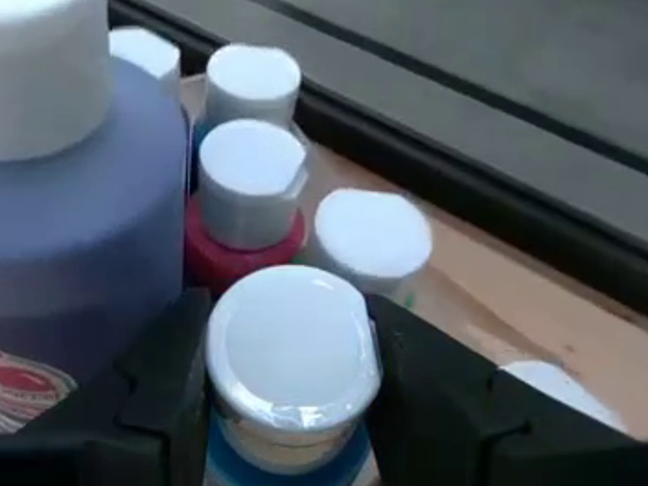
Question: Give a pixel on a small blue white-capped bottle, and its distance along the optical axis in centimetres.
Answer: (288, 348), 8.7 cm

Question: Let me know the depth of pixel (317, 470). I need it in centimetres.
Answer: 10.0 cm.

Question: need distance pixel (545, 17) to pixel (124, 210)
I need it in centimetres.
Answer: 257.1 cm.

